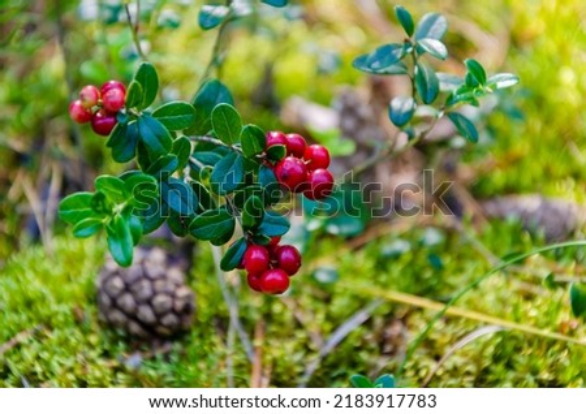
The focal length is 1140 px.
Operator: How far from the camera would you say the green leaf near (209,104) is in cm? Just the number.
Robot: 33.3
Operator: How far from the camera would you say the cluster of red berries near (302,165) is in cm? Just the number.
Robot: 30.0
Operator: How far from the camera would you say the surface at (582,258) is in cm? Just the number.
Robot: 38.2
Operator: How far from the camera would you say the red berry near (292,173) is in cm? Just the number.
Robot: 29.9
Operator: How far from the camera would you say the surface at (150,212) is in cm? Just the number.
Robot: 31.6
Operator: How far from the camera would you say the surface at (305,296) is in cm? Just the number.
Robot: 38.1
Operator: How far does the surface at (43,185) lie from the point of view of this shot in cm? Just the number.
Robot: 43.2
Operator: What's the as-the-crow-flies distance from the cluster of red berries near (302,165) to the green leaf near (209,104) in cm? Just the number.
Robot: 4.7
